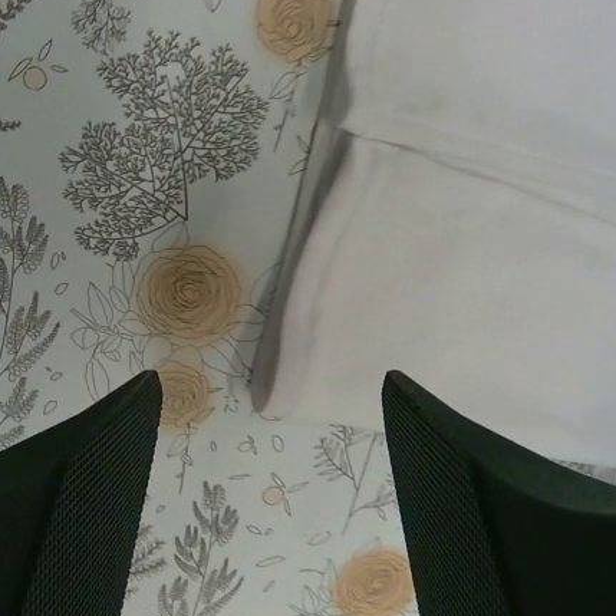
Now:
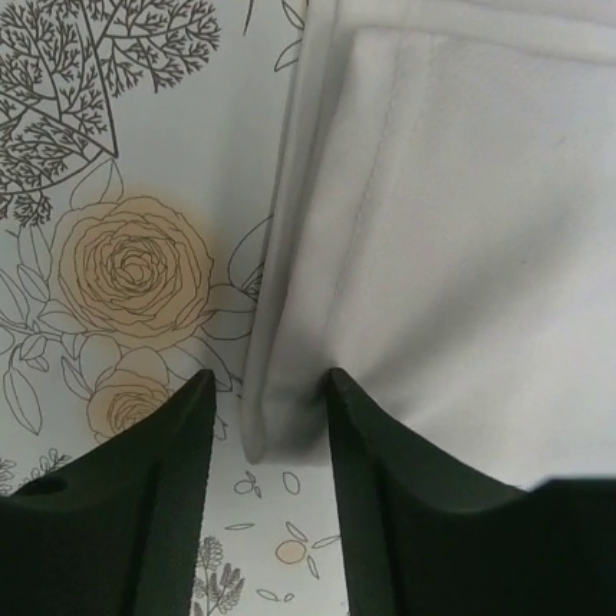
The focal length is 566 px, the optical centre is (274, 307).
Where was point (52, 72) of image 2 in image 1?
[152, 165]
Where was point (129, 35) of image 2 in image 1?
[204, 147]
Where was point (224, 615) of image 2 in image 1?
[221, 547]
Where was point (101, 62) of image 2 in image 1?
[184, 162]
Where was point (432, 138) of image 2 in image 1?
[379, 221]
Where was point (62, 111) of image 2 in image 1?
[155, 189]
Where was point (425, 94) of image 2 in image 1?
[376, 195]
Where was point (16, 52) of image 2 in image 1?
[131, 152]
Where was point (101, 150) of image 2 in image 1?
[177, 215]
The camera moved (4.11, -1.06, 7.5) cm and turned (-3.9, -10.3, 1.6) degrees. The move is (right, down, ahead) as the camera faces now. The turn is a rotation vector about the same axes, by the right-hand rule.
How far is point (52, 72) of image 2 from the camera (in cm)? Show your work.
Same point in image 1: (152, 165)
Lens distortion: small
With the camera's turn undone = (152, 165) rotated by (3.9, 10.3, -1.6) degrees = (250, 129)
Shift in x = 250 - 52 = 198 px
Pixels from centre = 250 - 274 = -24 px
Depth = (focal length × move right - pixels from centre × move ahead) / shift = (566 × 4.11 - (-24) × 7.5) / 198 = (2326.26 - (-180)) / 198 = 2506.26 / 198 = 12.7 cm
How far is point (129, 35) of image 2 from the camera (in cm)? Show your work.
Same point in image 1: (204, 147)
Lens distortion: small
With the camera's turn undone = (204, 147) rotated by (3.9, 10.3, -1.6) degrees = (301, 106)
Shift in x = 301 - 129 = 172 px
Pixels from centre = 301 - 274 = 27 px
Depth = (focal length × move right - pixels from centre × move ahead) / shift = (566 × 4.11 - 27 × 7.5) / 172 = (2326.26 - 202.5) / 172 = 2123.76 / 172 = 12.3 cm
